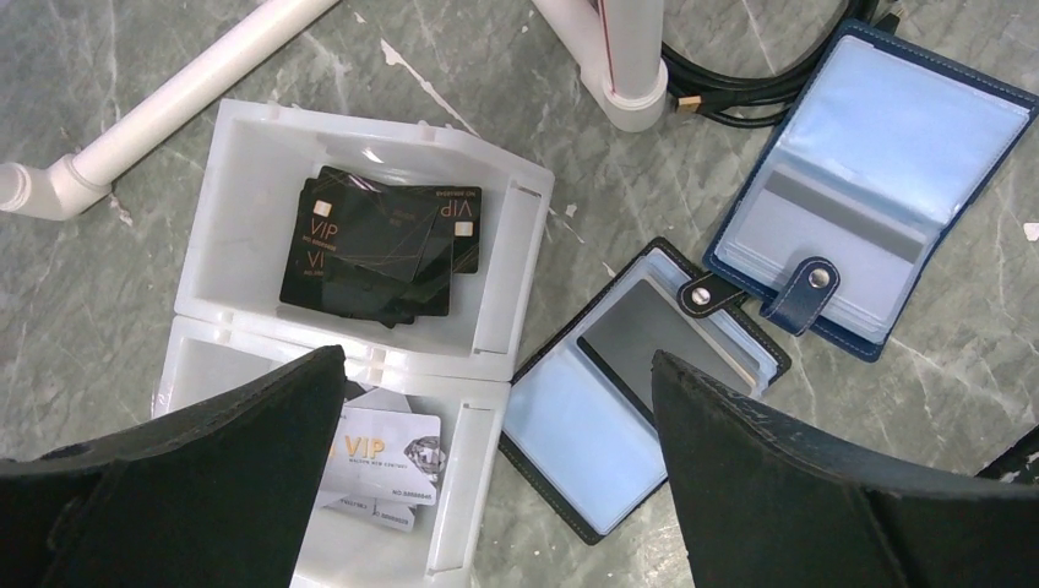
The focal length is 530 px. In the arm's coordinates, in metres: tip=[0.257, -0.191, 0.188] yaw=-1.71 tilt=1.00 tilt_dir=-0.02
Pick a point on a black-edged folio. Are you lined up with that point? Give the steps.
Black-edged folio: at (638, 406)
Where the gripper would land, going straight down: (560, 355)
Gap right in the picture ≈ 0.044 m
Gap up in the picture ≈ -0.027 m
Picture right, in the arm's axes = (cos(yaw), sin(yaw)) = (cos(-1.71), sin(-1.71)) = (-0.139, -0.990)
Picture up, in the arm's axes = (-sin(yaw), cos(yaw)) = (0.990, -0.139)
Move = gap right × picture right + gap up × picture up = 0.044 × (-0.139, -0.990) + (-0.027) × (0.990, -0.139) = (-0.033, -0.040) m
Target = tip + move = (0.257, -0.191) + (-0.033, -0.040) = (0.224, -0.231) m
Distance to move = √((-0.033)² + (-0.040)²) = 0.052 m
Lined up (within 0.02 m)? 0.052 ≥ 0.02, so no
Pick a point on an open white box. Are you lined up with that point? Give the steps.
Open white box: at (245, 158)
Where the gripper would land, going straight down: (560, 355)
Gap right in the picture ≈ -0.171 m
Gap up in the picture ≈ 0.107 m
Picture right, in the arm's axes = (cos(yaw), sin(yaw)) = (cos(-1.71), sin(-1.71)) = (-0.139, -0.990)
Picture up, in the arm's axes = (-sin(yaw), cos(yaw)) = (0.990, -0.139)
Move = gap right × picture right + gap up × picture up = -0.171 × (-0.139, -0.990) + 0.107 × (0.990, -0.139) = (0.130, 0.154) m
Target = tip + move = (0.257, -0.191) + (0.130, 0.154) = (0.387, -0.037) m
Distance to move = √(0.130² + 0.154²) = 0.202 m
Lined up (within 0.02 m)? 0.202 ≥ 0.02, so no
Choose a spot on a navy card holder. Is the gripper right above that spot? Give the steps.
Navy card holder: at (859, 158)
Where the gripper would land, going straight down: (560, 355)
Gap right in the picture ≈ 0.162 m
Gap up in the picture ≈ 0.107 m
Picture right, in the arm's axes = (cos(yaw), sin(yaw)) = (cos(-1.71), sin(-1.71)) = (-0.139, -0.990)
Picture up, in the arm's axes = (-sin(yaw), cos(yaw)) = (0.990, -0.139)
Move = gap right × picture right + gap up × picture up = 0.162 × (-0.139, -0.990) + 0.107 × (0.990, -0.139) = (0.083, -0.175) m
Target = tip + move = (0.257, -0.191) + (0.083, -0.175) = (0.340, -0.366) m
Distance to move = √(0.083² + (-0.175)²) = 0.194 m
Lined up (within 0.02 m)? 0.194 ≥ 0.02, so no
